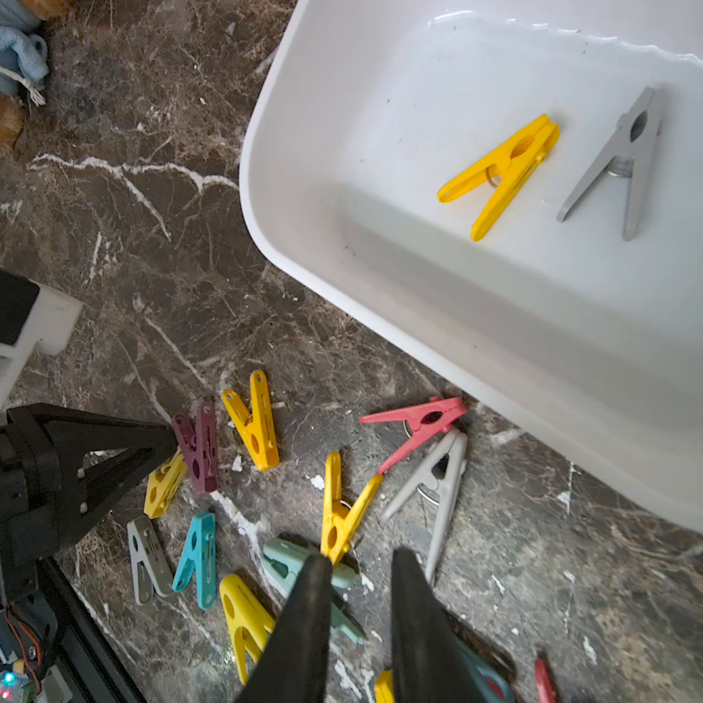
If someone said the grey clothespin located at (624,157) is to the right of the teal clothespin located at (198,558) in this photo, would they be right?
yes

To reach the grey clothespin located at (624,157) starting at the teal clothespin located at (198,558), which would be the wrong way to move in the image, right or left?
left

